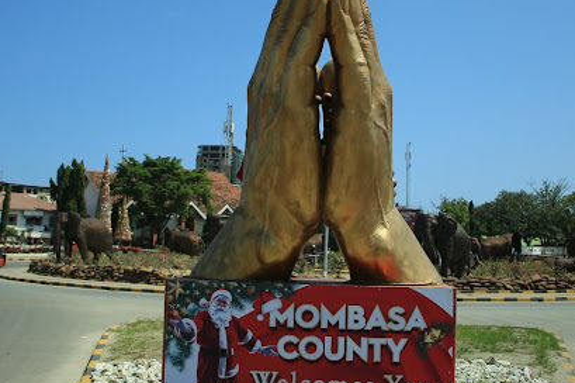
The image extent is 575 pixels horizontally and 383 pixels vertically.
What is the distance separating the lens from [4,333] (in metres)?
13.1

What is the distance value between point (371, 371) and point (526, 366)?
3.89 m

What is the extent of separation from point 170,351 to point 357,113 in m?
2.85

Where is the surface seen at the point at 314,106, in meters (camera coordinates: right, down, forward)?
(0.26, -0.84, 7.04)

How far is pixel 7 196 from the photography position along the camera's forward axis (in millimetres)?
62502

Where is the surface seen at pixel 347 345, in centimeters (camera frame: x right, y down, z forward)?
(55, 140, 656)

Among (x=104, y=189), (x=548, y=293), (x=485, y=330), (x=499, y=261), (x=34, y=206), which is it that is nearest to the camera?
(x=485, y=330)

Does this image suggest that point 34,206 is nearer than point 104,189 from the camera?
No

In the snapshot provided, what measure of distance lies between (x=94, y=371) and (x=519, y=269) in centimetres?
1846

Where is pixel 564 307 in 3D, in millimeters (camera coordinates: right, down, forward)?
(6910, 2887, 17858)

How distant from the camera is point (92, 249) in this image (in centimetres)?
2810

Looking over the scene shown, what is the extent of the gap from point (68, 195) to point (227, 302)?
55.6m

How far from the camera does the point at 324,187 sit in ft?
23.6

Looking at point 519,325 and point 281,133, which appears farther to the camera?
point 519,325

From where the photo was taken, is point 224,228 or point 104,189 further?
point 104,189

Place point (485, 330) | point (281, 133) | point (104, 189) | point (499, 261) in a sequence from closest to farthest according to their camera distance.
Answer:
point (281, 133) < point (485, 330) < point (499, 261) < point (104, 189)

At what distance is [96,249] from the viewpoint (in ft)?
92.3

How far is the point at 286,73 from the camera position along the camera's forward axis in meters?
6.95

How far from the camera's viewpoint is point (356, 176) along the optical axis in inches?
275

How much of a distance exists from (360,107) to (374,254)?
4.72 ft

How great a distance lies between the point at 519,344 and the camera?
11.3 m

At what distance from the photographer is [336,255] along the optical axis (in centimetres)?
2886

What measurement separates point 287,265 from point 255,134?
1.37m
